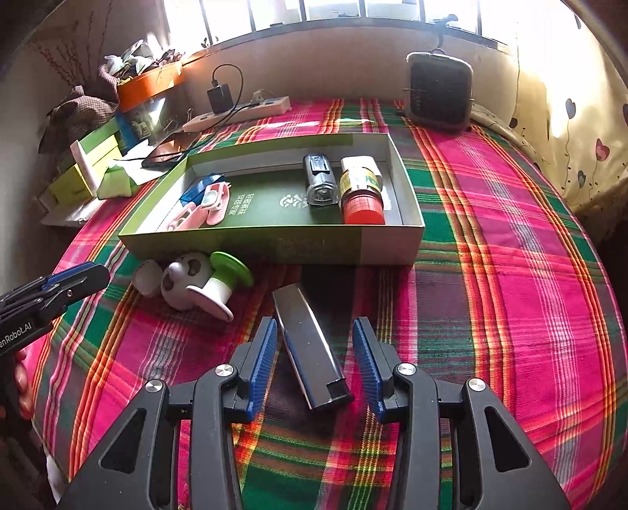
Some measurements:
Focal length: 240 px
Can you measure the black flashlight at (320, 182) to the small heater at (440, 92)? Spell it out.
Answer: eleven inches
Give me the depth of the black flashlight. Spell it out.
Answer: seven inches
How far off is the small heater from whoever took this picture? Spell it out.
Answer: ten inches
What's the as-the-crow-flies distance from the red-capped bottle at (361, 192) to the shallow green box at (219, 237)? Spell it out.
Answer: four inches
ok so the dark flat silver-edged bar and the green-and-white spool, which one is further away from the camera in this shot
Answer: the green-and-white spool
